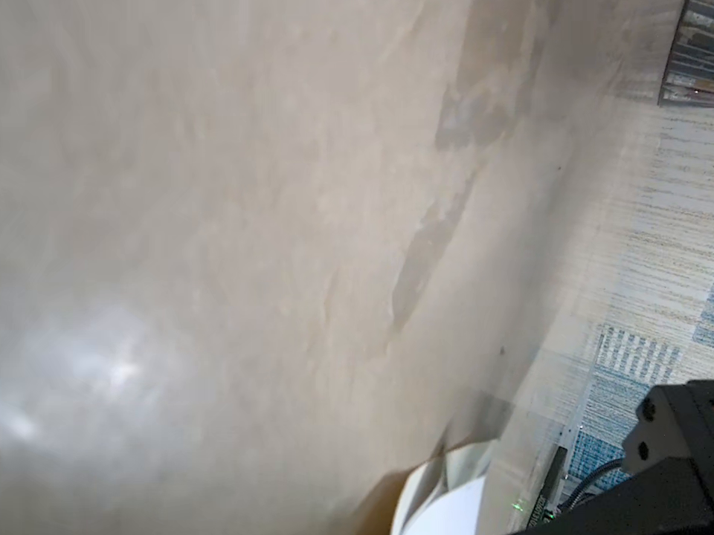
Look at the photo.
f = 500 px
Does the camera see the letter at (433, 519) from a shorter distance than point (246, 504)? no
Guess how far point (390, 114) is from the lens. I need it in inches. approximately 2.6 inches
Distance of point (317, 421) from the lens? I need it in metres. approximately 0.070 metres
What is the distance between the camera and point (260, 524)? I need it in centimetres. approximately 6.5 centimetres
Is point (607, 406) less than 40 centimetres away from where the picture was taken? no
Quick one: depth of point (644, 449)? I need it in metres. approximately 0.176 metres
